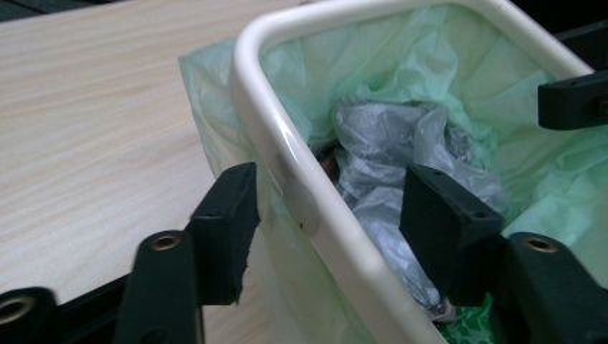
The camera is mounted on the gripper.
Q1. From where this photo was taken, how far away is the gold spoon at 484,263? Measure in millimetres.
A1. I don't see any gold spoon in this image.

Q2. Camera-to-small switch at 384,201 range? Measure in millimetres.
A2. This photo doesn't show any small switch.

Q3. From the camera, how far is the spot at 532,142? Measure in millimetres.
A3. Seen from the camera, the spot at 532,142 lies at a depth of 169 millimeters.

